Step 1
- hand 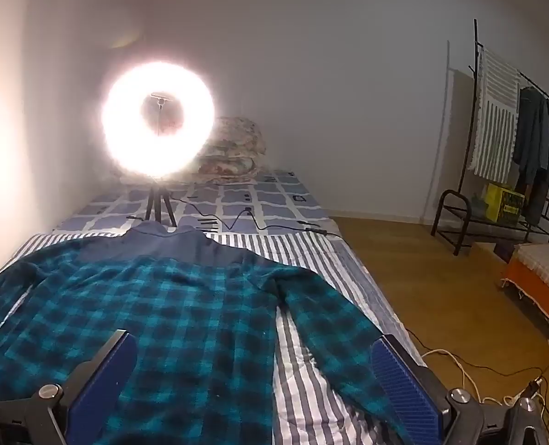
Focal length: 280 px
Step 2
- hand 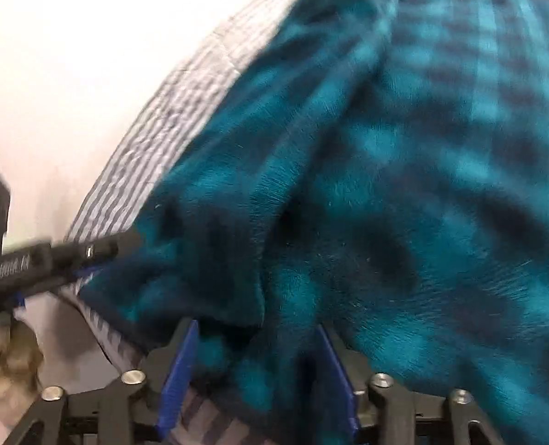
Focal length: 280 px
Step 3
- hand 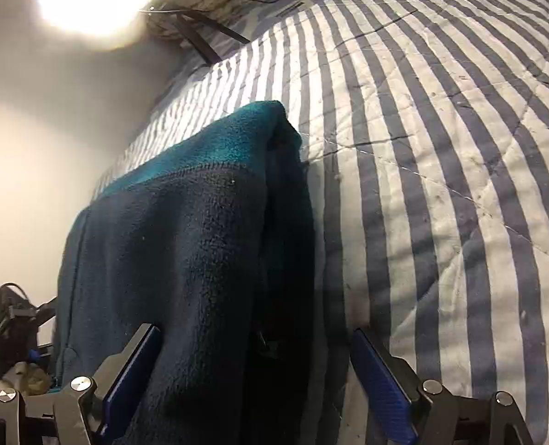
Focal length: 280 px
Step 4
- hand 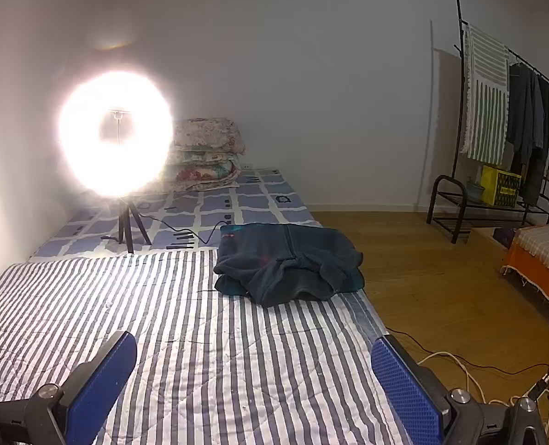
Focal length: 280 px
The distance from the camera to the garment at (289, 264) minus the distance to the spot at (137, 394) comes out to 9.2 in.
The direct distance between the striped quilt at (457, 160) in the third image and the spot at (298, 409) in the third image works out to 6.8 in.
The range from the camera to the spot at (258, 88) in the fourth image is 59.0 in.
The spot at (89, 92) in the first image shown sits 41.0 in from the camera.
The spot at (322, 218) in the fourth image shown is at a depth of 69.0 in.
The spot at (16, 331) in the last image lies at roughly 15.0 in from the camera.
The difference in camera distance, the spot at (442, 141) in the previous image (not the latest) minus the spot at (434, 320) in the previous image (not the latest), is 1.3 in.
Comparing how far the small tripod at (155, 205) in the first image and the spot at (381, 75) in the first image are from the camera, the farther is the spot at (381, 75) in the first image.
